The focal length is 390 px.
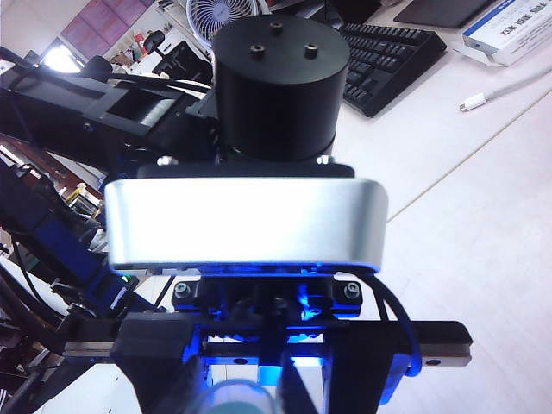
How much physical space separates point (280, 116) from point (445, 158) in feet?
1.067

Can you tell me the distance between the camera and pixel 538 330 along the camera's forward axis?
23.4cm

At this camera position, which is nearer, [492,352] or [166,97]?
[166,97]

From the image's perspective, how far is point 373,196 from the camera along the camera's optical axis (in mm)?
92

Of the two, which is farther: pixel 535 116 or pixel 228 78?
pixel 535 116

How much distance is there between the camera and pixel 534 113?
1.180 feet

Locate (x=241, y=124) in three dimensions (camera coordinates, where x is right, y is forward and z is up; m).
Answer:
(-0.013, 0.127, 0.026)

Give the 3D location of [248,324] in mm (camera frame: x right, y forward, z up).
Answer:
(-10, 123, -37)

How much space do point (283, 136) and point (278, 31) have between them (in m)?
0.036

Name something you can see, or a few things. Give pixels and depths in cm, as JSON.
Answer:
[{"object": "keyboard", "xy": [387, 52], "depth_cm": 58.9}]

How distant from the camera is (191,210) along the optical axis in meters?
0.092

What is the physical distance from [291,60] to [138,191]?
6.2cm

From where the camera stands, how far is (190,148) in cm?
18.0

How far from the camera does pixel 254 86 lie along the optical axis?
116 millimetres

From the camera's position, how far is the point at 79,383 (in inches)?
24.17

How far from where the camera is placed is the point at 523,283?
0.260m

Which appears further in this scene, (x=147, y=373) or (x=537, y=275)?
(x=537, y=275)
